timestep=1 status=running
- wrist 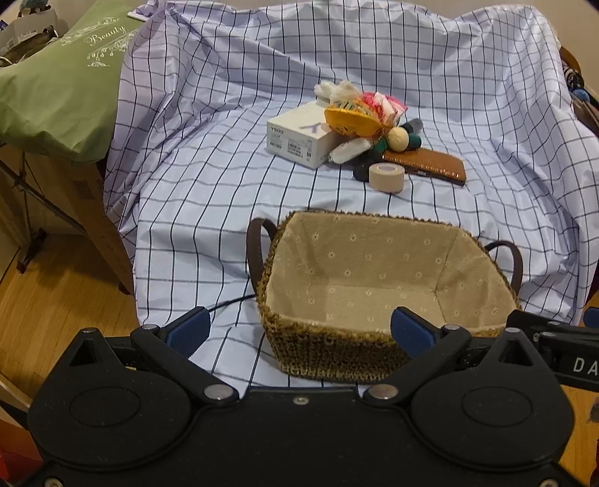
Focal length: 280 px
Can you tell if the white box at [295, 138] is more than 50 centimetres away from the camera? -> No
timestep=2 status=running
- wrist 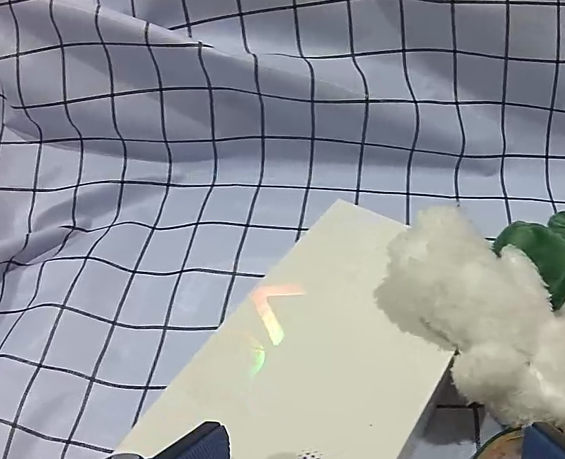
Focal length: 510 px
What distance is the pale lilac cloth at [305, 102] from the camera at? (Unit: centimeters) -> 32.9 centimetres
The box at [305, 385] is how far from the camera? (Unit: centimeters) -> 19.0 centimetres
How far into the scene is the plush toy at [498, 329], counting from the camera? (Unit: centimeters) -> 18.5 centimetres
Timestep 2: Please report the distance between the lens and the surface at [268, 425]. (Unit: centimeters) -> 17.8 centimetres
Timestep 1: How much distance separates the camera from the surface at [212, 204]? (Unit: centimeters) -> 36.0 centimetres
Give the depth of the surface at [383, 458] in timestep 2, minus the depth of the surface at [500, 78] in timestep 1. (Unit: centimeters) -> -29.1 centimetres
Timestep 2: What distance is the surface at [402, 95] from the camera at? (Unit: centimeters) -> 33.0 centimetres
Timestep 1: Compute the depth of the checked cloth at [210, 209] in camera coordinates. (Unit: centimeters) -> 35.4 centimetres
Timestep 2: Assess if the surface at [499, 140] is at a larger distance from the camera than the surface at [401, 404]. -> Yes
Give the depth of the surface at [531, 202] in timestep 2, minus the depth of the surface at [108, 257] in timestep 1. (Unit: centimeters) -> -35.3 centimetres
